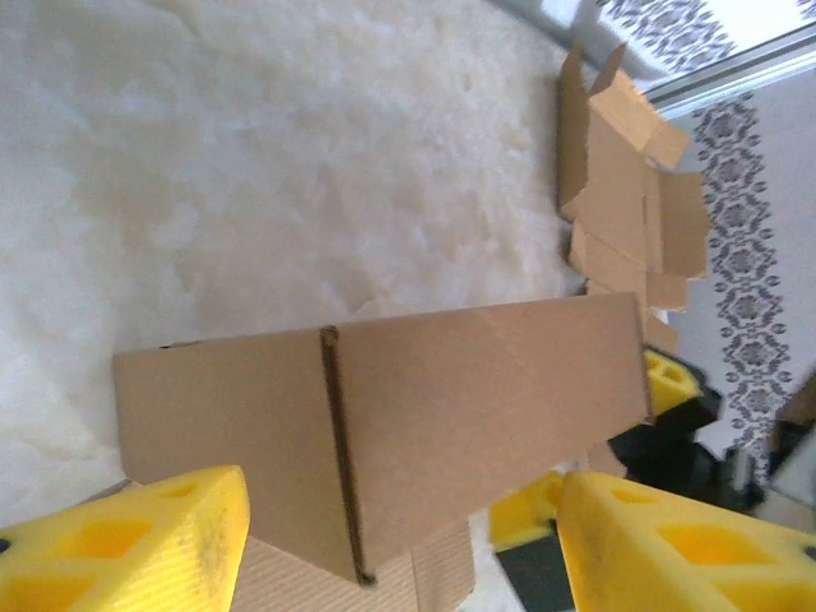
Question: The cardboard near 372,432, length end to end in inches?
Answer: Around 7.7 inches

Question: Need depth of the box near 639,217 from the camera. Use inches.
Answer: Around 23.4 inches

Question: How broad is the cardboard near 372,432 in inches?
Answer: Around 1.9 inches

